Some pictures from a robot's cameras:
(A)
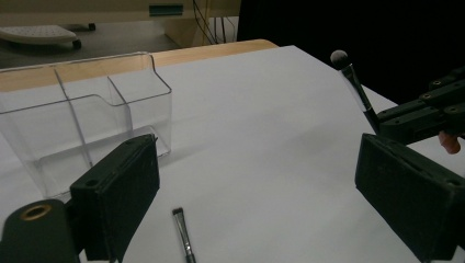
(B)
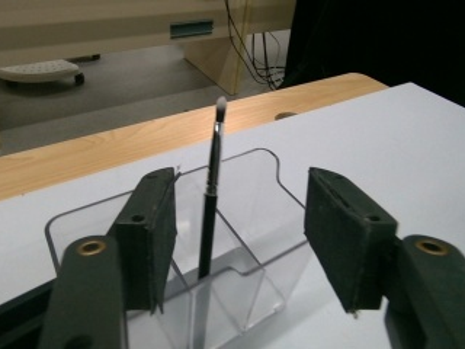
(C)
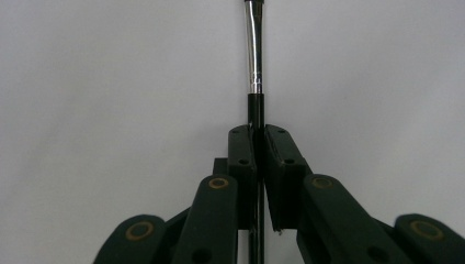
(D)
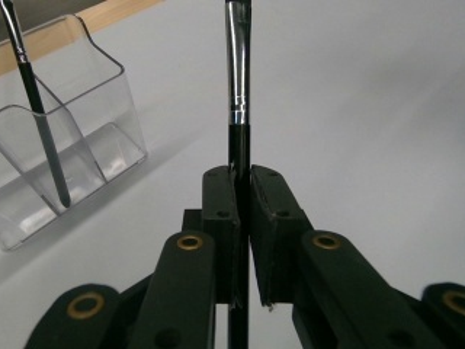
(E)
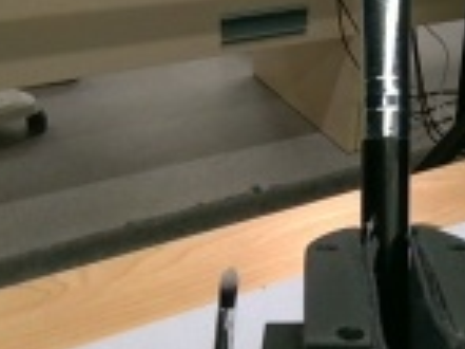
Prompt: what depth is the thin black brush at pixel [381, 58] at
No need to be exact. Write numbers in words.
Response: nine centimetres

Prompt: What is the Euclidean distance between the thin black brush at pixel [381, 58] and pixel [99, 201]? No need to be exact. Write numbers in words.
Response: one hundred fifty-six centimetres

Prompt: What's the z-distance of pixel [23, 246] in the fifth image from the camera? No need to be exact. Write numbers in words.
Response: one hundred forty-eight centimetres

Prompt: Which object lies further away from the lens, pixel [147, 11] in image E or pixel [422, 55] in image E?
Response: pixel [422, 55] in image E

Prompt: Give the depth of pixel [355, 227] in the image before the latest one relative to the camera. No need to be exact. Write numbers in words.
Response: twenty-three centimetres

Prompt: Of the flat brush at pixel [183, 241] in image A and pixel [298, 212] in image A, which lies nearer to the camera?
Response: the flat brush at pixel [183, 241] in image A

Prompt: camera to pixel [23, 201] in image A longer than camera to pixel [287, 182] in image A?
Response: no

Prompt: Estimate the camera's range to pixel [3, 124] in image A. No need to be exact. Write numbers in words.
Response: sixteen centimetres

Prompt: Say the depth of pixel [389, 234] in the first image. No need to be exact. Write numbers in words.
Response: twenty-five centimetres

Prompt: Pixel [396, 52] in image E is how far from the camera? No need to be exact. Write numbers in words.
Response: nine centimetres

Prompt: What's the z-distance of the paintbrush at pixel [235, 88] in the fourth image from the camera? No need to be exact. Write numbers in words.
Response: nine centimetres

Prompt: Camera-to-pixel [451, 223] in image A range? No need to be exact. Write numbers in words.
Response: six centimetres

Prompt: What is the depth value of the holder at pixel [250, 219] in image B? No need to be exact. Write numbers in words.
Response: twenty-two centimetres

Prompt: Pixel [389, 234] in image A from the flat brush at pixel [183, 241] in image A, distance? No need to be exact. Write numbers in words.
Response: twenty-one centimetres

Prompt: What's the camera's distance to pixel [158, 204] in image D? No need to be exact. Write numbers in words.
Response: twenty-four centimetres

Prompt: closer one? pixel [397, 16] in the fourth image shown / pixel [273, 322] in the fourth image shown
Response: pixel [273, 322] in the fourth image shown

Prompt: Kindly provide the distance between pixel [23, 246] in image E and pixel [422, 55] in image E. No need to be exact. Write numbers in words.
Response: one hundred sixteen centimetres

